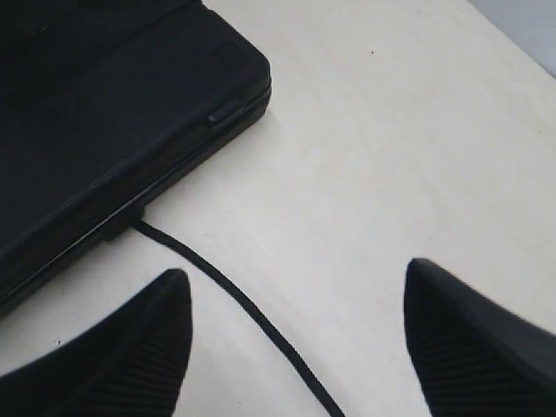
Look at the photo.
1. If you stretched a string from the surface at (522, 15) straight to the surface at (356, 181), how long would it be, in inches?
8.2
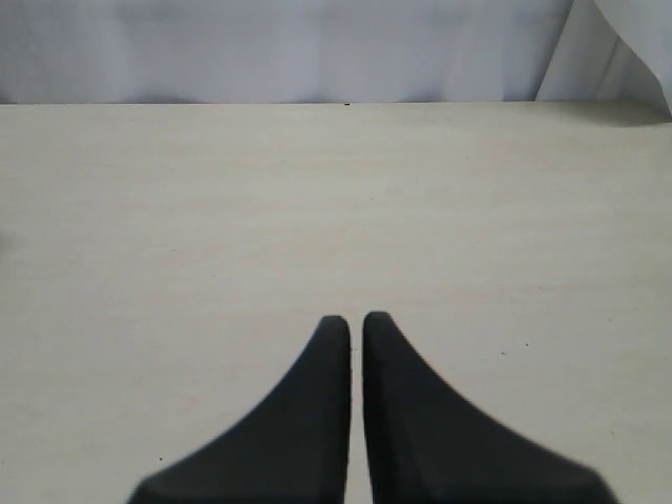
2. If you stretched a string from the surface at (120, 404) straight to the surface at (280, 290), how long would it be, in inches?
5.4
